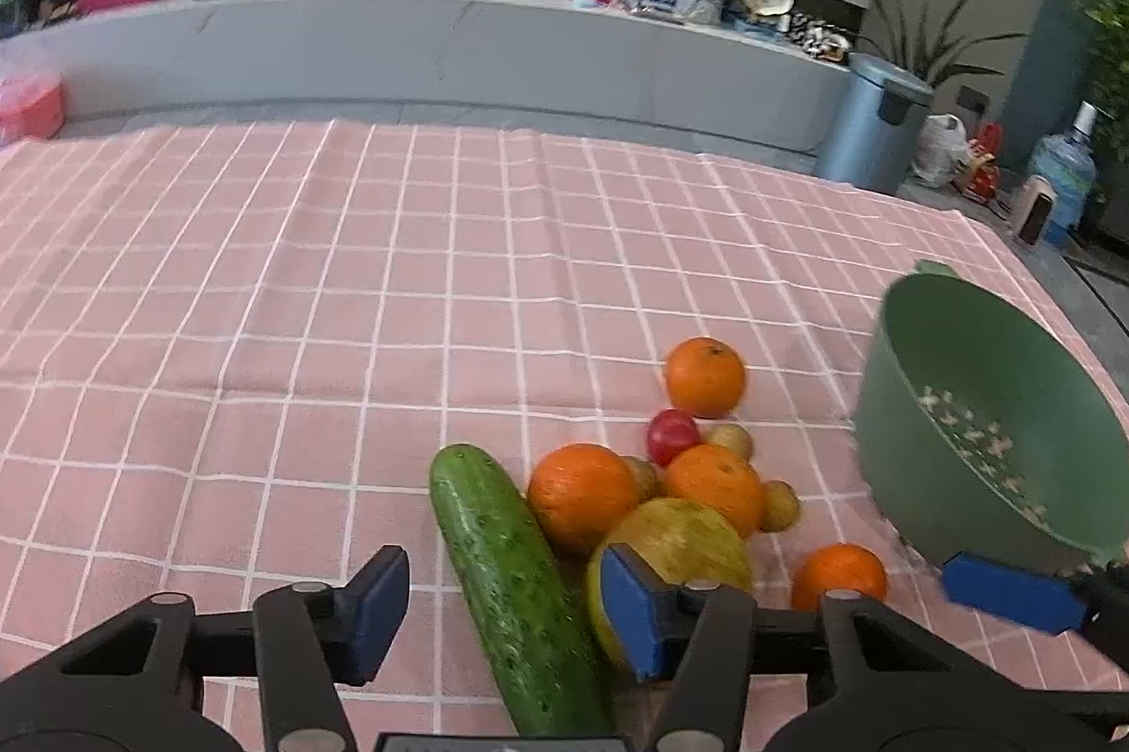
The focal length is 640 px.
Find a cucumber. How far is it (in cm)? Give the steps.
Location: (514, 590)
Edge pixels: (469, 612), (563, 576)
Span in pixels = √((563 - 469)² + (612 - 576)²) = 101 px
Real span ≈ 3.5 cm
Distance = focal length · real span / span in pixels = 640 · 3.5 / 101 = 22.2 cm
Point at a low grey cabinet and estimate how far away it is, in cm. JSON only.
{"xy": [415, 54], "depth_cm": 145.7}
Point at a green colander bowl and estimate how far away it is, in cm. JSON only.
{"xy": [1002, 434], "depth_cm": 32.7}
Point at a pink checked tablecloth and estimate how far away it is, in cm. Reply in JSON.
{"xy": [242, 313], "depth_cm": 33.9}
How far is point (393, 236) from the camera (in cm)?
40.5
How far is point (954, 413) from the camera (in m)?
0.34
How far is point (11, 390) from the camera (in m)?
0.28
